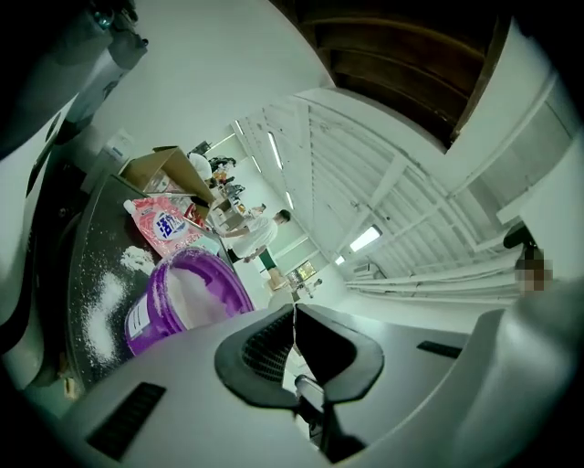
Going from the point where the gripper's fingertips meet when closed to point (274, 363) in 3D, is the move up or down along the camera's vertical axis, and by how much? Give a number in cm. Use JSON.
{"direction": "down", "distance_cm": 3.4}

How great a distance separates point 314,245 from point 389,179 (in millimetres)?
3468

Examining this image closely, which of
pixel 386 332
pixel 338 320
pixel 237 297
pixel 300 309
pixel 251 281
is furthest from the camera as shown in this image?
pixel 251 281

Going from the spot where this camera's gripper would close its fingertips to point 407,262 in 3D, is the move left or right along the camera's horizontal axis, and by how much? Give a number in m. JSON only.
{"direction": "right", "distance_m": 1.851}

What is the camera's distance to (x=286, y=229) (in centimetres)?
463.9

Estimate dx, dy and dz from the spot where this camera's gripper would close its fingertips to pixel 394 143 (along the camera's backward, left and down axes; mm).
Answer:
(-840, -945, -913)

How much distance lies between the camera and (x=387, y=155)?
4.360 feet

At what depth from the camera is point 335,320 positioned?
7.4cm

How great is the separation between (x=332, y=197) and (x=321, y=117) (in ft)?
5.632

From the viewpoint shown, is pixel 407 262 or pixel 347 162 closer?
pixel 407 262

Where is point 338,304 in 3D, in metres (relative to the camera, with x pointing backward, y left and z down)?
(-4.184, -1.583, 2.308)

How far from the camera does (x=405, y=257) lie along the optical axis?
71.14 inches

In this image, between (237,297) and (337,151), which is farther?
(337,151)

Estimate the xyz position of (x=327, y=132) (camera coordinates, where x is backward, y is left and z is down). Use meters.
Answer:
(-2.090, -0.639, -1.870)

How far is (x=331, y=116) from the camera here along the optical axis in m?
1.735

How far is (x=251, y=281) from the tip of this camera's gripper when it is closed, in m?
3.080

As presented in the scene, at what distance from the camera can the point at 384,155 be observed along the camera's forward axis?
1366mm

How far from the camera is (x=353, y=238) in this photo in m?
3.177

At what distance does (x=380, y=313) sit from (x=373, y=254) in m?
1.266

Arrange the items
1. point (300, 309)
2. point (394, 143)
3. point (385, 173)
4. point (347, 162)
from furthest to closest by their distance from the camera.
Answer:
point (347, 162), point (385, 173), point (394, 143), point (300, 309)

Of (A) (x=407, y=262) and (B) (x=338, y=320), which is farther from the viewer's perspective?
(A) (x=407, y=262)

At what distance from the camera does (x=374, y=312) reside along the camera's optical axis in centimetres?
257.0

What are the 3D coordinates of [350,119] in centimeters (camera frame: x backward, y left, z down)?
(-123.1, -68.3, -134.6)

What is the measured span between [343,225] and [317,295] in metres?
2.422

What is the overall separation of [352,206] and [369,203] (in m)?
0.442

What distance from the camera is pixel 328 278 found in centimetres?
440.7

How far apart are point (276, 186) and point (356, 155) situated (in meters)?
3.256
